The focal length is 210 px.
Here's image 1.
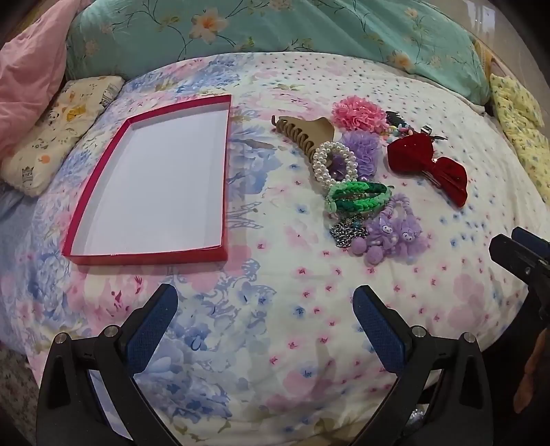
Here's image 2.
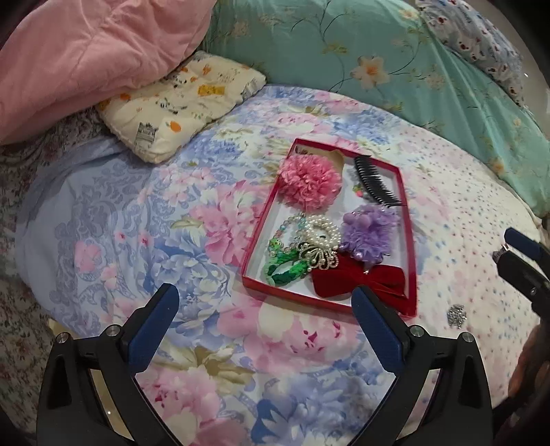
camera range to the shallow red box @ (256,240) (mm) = 254
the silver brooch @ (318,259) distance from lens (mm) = 239
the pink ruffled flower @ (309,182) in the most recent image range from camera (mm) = 287
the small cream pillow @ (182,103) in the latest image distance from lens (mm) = 414
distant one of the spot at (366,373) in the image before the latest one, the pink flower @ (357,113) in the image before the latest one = pink flower @ (357,113) in the image before the latest one
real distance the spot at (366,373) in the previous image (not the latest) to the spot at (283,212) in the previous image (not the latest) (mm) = 176
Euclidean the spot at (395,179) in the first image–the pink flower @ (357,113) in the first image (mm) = 129
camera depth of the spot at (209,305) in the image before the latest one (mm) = 171
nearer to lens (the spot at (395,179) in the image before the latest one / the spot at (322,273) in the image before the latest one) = spot at (322,273) in the image before the latest one
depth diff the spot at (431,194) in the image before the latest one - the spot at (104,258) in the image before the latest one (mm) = 35
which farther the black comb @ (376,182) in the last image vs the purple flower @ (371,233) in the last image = black comb
